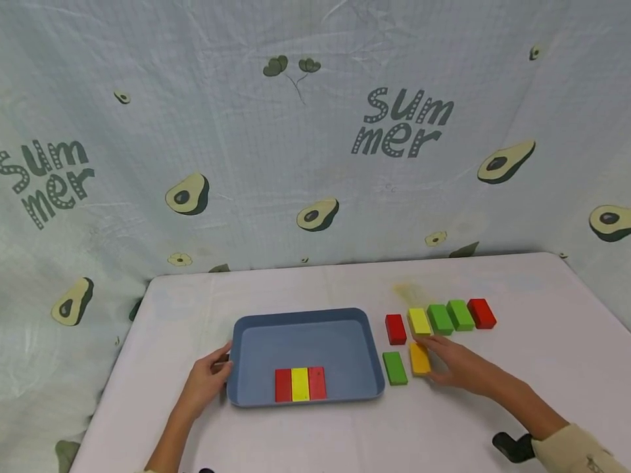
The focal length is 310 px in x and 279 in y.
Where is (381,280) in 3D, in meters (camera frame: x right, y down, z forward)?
(0.151, 0.114, 0.754)

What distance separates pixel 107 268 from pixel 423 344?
63.1cm

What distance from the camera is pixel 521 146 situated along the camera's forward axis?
0.626 m

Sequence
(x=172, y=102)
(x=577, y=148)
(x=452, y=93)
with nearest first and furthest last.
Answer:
(x=172, y=102) < (x=452, y=93) < (x=577, y=148)

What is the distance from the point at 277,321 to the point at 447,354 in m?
0.322

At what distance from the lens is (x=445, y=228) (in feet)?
2.492

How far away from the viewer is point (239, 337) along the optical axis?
63.0 centimetres

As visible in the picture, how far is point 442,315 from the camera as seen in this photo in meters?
0.653

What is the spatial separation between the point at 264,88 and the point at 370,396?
1.946 feet

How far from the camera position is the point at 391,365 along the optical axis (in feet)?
1.926

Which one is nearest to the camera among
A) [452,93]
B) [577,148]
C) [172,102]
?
[172,102]

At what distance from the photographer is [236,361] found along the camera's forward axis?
59.2cm

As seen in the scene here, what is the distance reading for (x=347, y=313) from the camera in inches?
26.97

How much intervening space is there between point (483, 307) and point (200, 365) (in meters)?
0.550

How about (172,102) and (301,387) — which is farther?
(301,387)

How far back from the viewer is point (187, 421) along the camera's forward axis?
0.448 m

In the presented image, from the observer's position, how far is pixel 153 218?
616 mm

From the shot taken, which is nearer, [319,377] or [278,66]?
[278,66]

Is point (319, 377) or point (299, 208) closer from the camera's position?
point (319, 377)

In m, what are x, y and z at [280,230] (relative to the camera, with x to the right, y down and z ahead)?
(-0.080, -0.016, 0.700)

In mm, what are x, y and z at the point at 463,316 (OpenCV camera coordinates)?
(288, 175, 648)

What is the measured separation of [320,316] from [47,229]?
519mm

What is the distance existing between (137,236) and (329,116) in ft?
1.559
